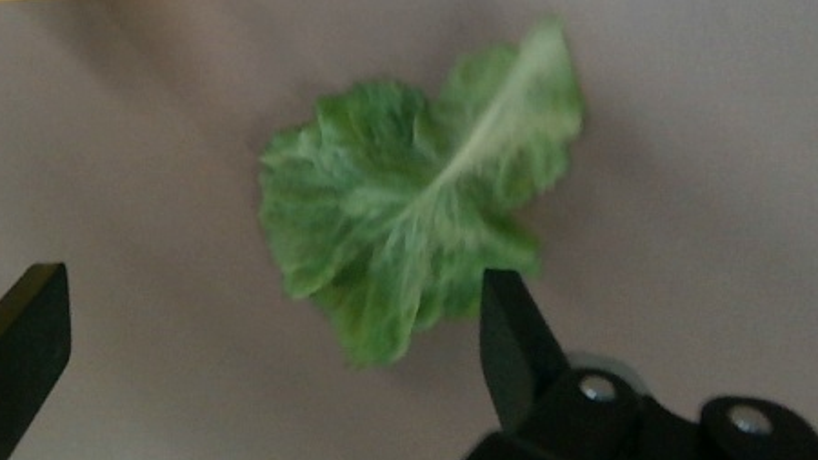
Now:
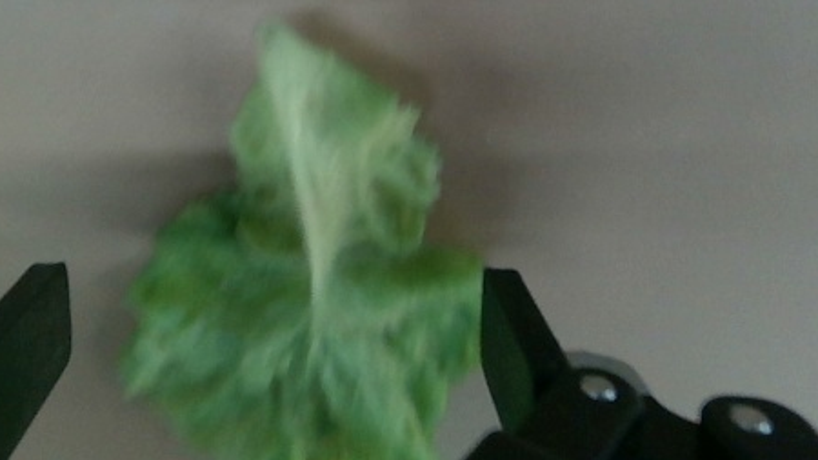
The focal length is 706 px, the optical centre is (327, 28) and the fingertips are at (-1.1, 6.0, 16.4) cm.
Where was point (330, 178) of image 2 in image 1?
[507, 125]
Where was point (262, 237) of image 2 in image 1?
[425, 131]
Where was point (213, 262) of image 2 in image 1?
[379, 125]
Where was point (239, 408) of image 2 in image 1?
[314, 220]
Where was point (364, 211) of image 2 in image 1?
[501, 161]
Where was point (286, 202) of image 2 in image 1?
[461, 121]
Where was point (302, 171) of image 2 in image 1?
[498, 107]
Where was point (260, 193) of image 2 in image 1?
[444, 106]
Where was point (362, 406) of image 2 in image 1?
[393, 276]
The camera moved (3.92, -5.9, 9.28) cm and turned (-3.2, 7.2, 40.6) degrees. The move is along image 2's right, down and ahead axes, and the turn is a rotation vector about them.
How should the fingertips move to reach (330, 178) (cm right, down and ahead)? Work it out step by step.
Match in image 1: (507, 125)
Lens distortion: small
With the camera's turn undone = (507, 125) rotated by (3.2, -7.2, -40.6) degrees = (428, -20)
Shift in y = -20 − 178 = -198 px
Pixels from centre = -20 − 28 = -48 px
Depth = (focal length × move down − pixels from centre × move ahead) / shift = (706 × (-5.9) − (-48) × 9.28) / (-198) = (-4165.4 − (-445.44)) / (-198) = -3719.96 / (-198) = 18.8 cm
Right of the camera = (x − centre x) × depth / focal length = (330 − 327) × 18.8 / 706 = 0.1 cm
Down from the camera = (y − centre y) × depth / focal length = (178 − 28) × 18.8 / 706 = 4.0 cm
Offset = (right, down, depth) − fingertips = (0.1, 4.0, 18.8) − (-1.1, 6.0, 16.4) = (1.2, -2.0, 2.4) cm
Between the fingers? no
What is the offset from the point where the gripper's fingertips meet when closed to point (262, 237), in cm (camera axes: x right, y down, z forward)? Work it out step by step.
Match in image 1: (425, 131)
Lens distortion: small
With the camera's turn undone = (425, 131) rotated by (3.2, -7.2, -40.6) degrees = (372, 36)
Shift in y = 36 − 237 = -201 px
Pixels from centre = 36 − 28 = 8 px
Depth = (focal length × move down − pixels from centre × move ahead) / shift = (706 × (-5.9) − 8 × 9.28) / (-201) = (-4165.4 − 74.24) / (-201) = -4239.64 / (-201) = 21.1 cm
Right of the camera = (x − centre x) × depth / focal length = (262 − 327) × 21.1 / 706 = -1.9 cm
Down from the camera = (y − centre y) × depth / focal length = (237 − 28) × 21.1 / 706 = 6.2 cm
Offset = (right, down, depth) − fingertips = (-1.9, 6.2, 21.1) − (-1.1, 6.0, 16.4) = (-0.8, 0.2, 4.7) cm
Between the fingers? no
